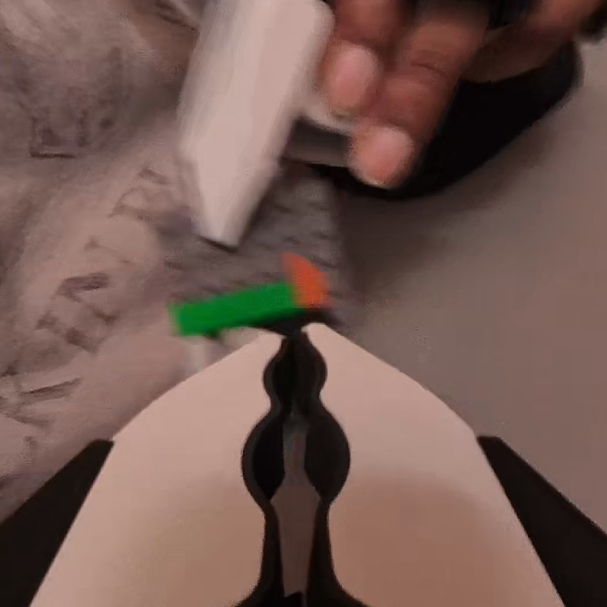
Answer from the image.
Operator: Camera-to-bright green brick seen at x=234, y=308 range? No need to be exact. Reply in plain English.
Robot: Looking through the camera, the bright green brick seen at x=234, y=308 is about 0.15 metres away.
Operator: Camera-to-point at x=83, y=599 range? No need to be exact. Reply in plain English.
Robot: Looking through the camera, the point at x=83, y=599 is about 0.07 metres away.
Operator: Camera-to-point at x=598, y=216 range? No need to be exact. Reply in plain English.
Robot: Looking through the camera, the point at x=598, y=216 is about 0.24 metres away.
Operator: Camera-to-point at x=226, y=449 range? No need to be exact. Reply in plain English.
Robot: Looking through the camera, the point at x=226, y=449 is about 0.09 metres away.
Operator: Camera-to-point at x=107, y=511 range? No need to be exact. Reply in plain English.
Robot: Looking through the camera, the point at x=107, y=511 is about 0.08 metres away.
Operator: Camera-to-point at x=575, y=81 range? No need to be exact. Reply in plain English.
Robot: Looking through the camera, the point at x=575, y=81 is about 0.30 metres away.
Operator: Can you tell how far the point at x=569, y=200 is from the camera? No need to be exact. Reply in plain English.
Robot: The camera sees the point at x=569, y=200 at a depth of 0.26 metres.
